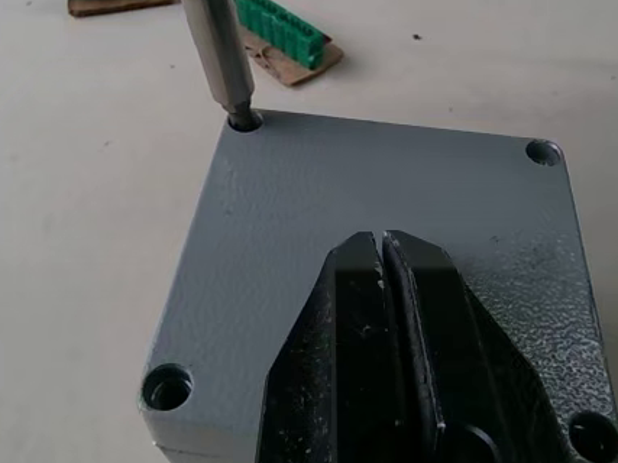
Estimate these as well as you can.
Q1. How far from the camera would you say the lid located at (362, 185) is, in m?
A1. 0.12 metres

Q2. How far from the camera would you say the spot at (408, 145) is, in m?
A2. 0.12 metres

Q3. How far from the camera would you say the spot at (100, 238) is, in m?
A3. 0.18 metres

